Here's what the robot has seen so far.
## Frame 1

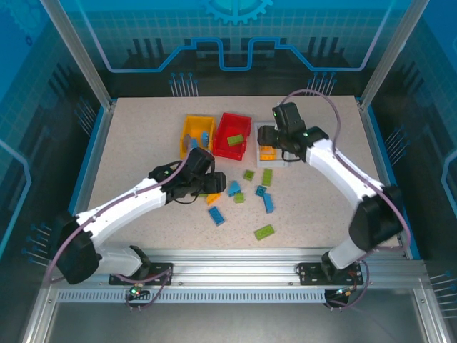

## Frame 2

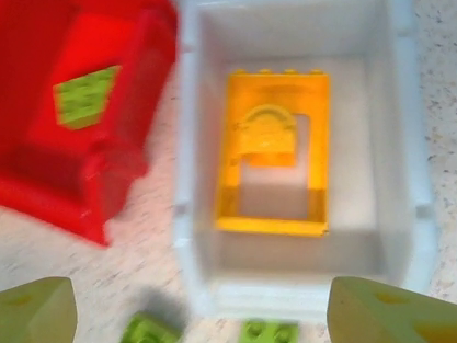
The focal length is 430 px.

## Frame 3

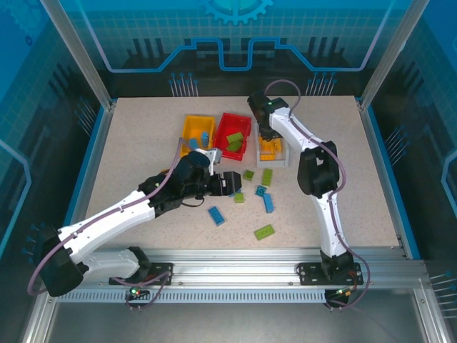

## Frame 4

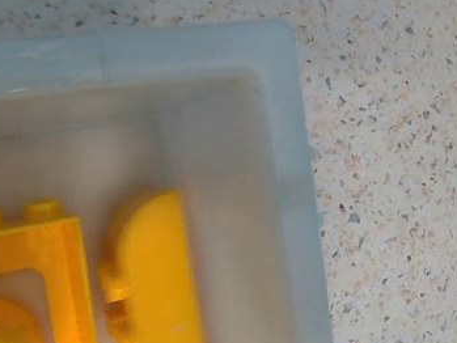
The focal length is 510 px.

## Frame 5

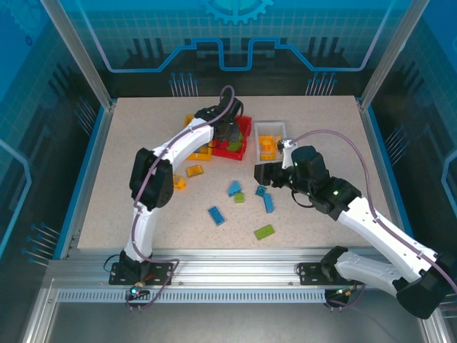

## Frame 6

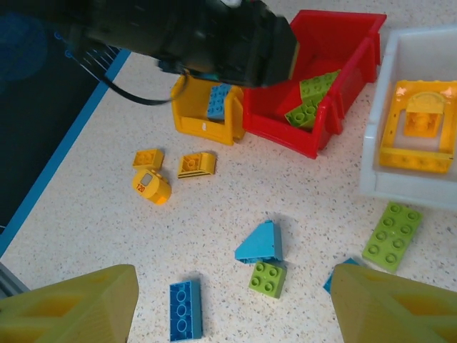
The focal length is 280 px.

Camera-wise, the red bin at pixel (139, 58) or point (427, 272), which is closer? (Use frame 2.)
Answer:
Point (427, 272).
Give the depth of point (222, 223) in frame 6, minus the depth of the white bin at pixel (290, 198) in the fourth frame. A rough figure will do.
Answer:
28 centimeters.
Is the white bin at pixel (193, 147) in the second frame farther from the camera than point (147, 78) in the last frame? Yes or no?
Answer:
No.
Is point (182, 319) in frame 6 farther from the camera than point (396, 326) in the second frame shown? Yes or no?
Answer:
Yes.
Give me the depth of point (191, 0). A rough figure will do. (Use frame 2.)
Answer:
24 centimeters.
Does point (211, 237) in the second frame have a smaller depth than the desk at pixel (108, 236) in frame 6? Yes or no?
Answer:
Yes.
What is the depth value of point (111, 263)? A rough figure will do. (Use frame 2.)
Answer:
30 centimeters.
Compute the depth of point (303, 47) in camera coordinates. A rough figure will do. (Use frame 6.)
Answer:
41 centimeters.
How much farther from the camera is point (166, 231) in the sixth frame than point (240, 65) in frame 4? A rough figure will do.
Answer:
32 centimeters.
